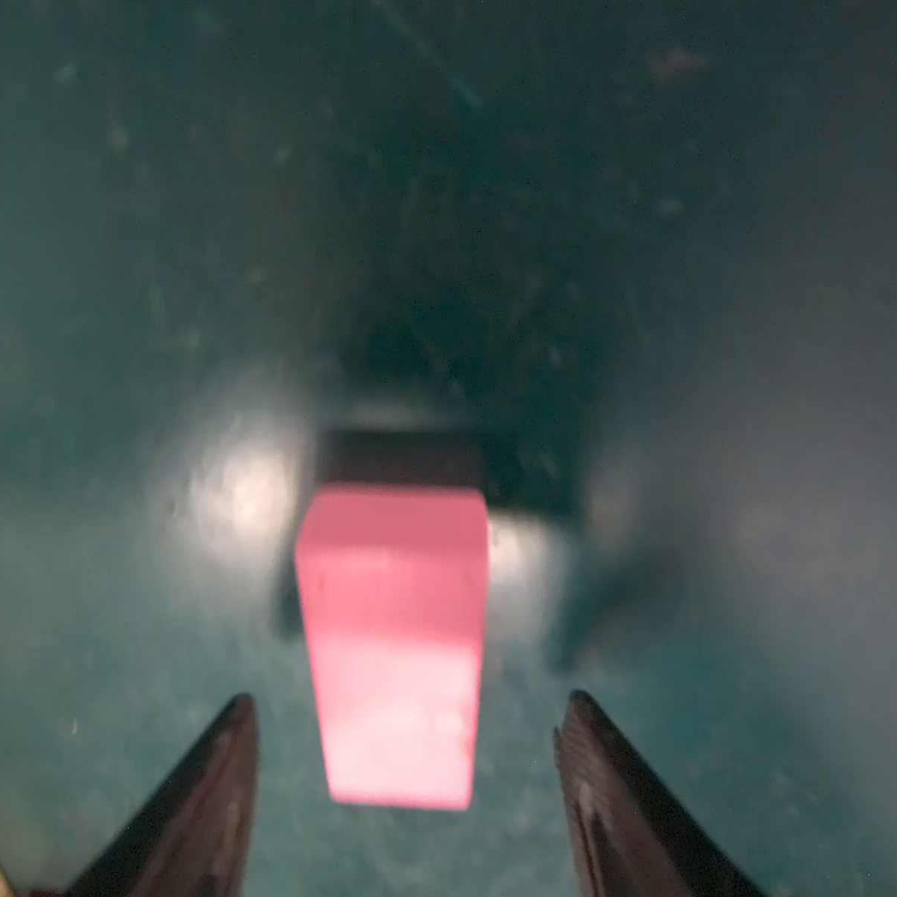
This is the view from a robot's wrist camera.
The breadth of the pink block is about 1.0 inches.
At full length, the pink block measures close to 2.3 inches.
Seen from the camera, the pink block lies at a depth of 2.8 inches.
